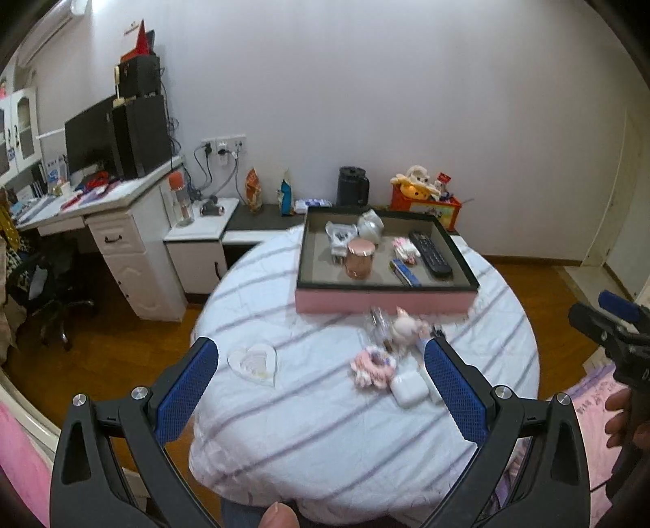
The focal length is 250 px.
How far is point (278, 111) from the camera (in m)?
1.035
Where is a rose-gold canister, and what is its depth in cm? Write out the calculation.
Pixel: (360, 255)
Endpoints: (346, 256), (372, 261)
Size in pixels = sqrt((372 - 346)^2 + (261 - 256)^2) = 26 px
Real size: about 4.3 cm
Depth = focal length * real size / size in pixels = 250 * 4.3 / 26 = 41.3 cm
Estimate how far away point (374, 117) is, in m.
1.063
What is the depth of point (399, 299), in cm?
34.2
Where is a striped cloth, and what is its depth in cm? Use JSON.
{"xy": [326, 444], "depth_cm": 21.7}
